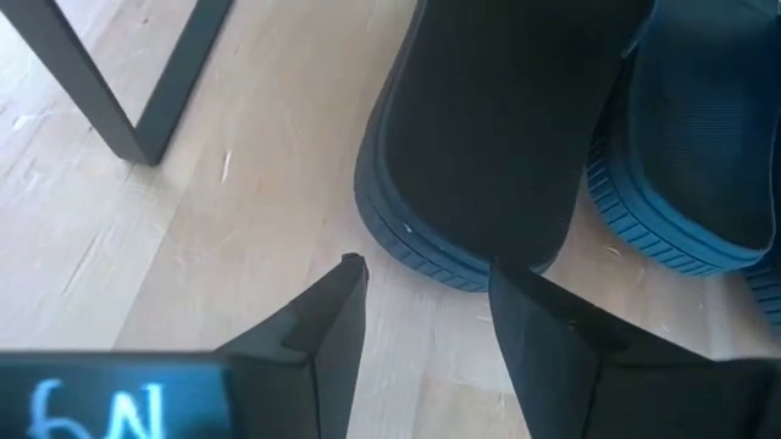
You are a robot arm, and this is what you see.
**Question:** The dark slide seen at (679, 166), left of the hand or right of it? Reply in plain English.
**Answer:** Measured against the claw, the dark slide seen at (679, 166) lies right.

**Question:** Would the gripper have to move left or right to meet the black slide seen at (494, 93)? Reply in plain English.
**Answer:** To center on the black slide seen at (494, 93), the arm must translate right.

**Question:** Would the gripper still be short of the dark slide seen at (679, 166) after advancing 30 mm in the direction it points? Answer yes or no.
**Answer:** Yes

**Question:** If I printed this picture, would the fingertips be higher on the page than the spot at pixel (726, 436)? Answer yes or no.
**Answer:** Yes.

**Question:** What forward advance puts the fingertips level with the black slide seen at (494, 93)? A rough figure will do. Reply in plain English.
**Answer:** Measured along the approach axis, the fingertips are short of the black slide seen at (494, 93) by 54 mm.

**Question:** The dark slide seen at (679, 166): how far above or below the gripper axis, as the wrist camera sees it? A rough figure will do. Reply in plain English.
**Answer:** Relative to where the jaws point in the wrist view, the dark slide seen at (679, 166) is 19 mm up.

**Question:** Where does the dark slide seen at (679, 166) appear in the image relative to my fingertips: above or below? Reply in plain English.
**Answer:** The dark slide seen at (679, 166) appears above the fingertips in the image.

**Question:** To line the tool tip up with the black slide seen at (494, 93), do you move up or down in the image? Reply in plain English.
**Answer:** In the camera picture, the jaws need to travel toward the black slide seen at (494, 93) by going up.

